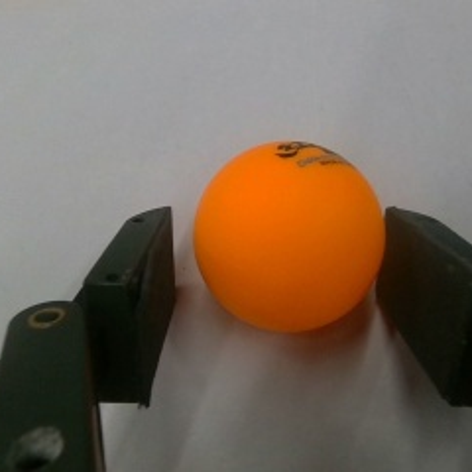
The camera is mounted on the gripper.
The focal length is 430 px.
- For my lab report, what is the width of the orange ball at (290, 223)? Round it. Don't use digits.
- Three centimetres.
